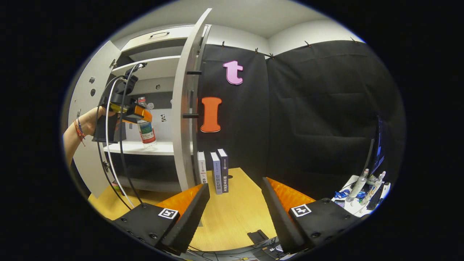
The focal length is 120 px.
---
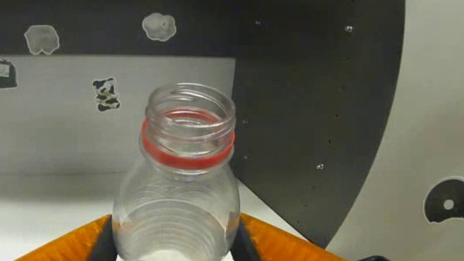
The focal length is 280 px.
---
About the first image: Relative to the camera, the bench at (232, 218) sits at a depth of 41cm.
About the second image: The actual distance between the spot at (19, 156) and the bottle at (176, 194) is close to 35cm.
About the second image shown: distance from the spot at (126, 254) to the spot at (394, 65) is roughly 24cm
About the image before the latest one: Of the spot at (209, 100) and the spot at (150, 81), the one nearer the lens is the spot at (150, 81).
